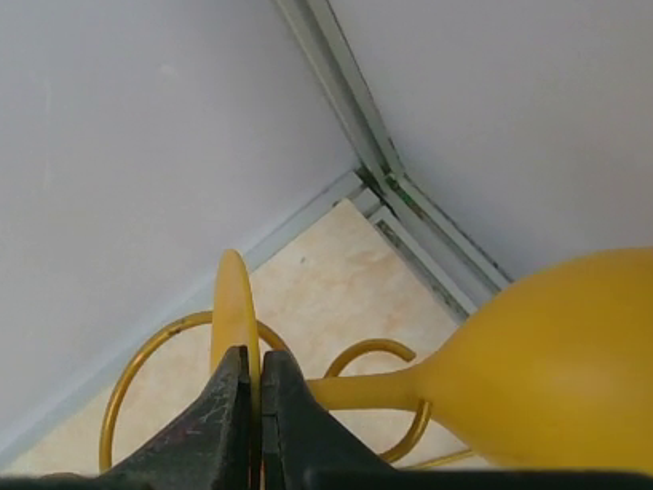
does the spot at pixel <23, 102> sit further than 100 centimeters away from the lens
no
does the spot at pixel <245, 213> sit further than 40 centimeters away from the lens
yes
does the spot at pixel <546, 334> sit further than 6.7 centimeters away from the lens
yes
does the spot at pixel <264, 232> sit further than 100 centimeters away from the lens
no
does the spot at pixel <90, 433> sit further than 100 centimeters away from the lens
no
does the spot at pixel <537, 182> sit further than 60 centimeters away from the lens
no
